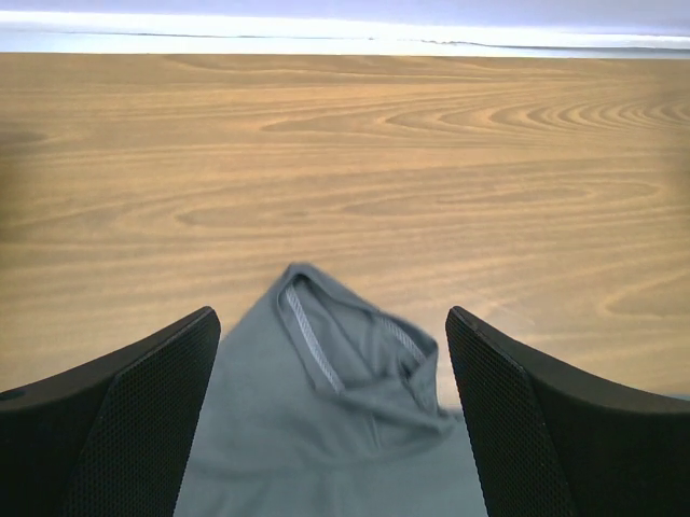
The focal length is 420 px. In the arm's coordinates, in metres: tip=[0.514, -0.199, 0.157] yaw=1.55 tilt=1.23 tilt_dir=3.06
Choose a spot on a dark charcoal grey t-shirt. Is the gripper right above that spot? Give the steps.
Dark charcoal grey t-shirt: at (321, 422)
Spot straight below the gripper: (306, 362)
Offset right in the picture ≈ 0.010 m
Offset up in the picture ≈ -0.037 m
Picture right, in the arm's axes = (cos(yaw), sin(yaw)) = (cos(1.55), sin(1.55)) = (0.021, 1.000)
Picture up, in the arm's axes = (-sin(yaw), cos(yaw)) = (-1.000, 0.021)
Move = offset right · picture right + offset up · picture up = 0.010 · (0.021, 1.000) + (-0.037) · (-1.000, 0.021) = (0.037, 0.009) m
New position = tip + move = (0.514, -0.199) + (0.037, 0.009) = (0.551, -0.190) m
Distance to move = √(0.037² + 0.009²) = 0.038 m
Lined up (within 0.02 m)? 0.038 ≥ 0.02, so no
